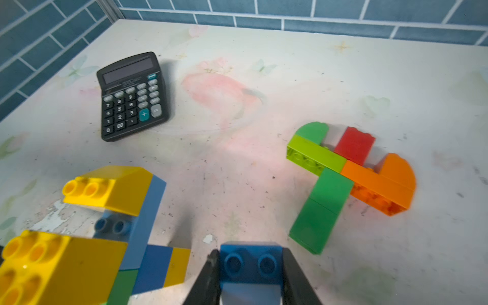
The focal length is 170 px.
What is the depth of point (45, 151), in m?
0.326
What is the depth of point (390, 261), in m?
0.170
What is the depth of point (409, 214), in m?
0.185
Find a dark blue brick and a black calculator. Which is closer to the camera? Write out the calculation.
Dark blue brick: pixel (46, 49), depth: about 46.7 cm
Black calculator: pixel (134, 102), depth: about 31.3 cm
Depths: 31.3 < 46.7
Answer: black calculator
